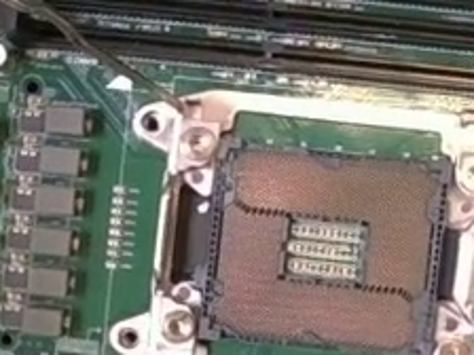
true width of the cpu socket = 5.8 cm
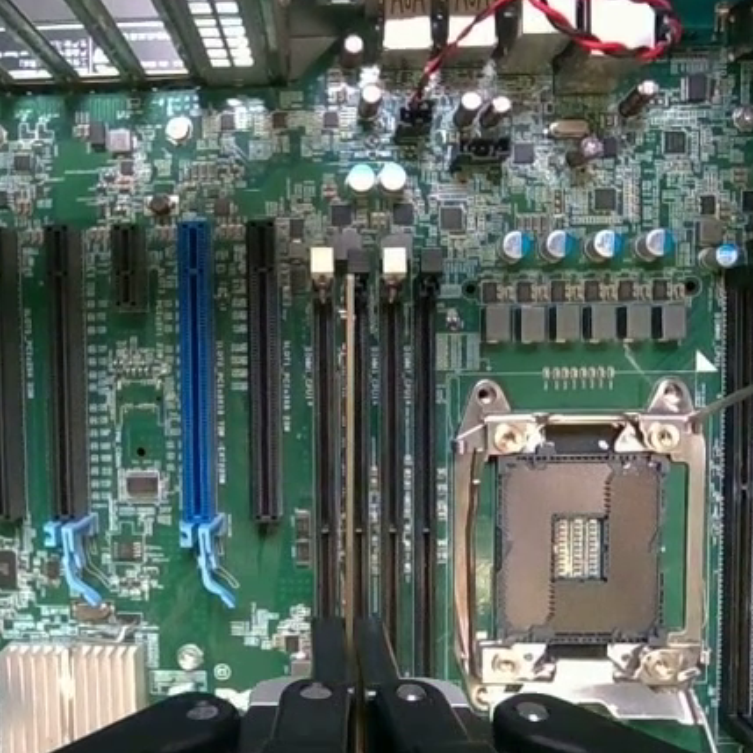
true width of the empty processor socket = 4.9 cm
